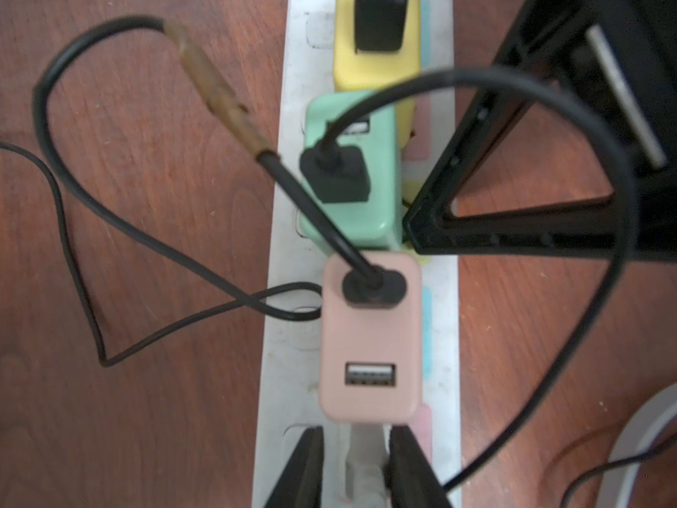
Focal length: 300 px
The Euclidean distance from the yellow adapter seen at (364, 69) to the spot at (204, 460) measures 6.6 inches.
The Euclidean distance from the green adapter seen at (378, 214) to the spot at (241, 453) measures 5.2 inches.
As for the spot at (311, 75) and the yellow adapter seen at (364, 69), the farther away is the spot at (311, 75).
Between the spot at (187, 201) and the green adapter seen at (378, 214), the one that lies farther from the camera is the spot at (187, 201).
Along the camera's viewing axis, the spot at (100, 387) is 6.2 inches out.
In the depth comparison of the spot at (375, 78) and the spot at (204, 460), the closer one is the spot at (375, 78).
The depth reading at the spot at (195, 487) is 5.8 inches.
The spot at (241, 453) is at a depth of 5.8 inches.
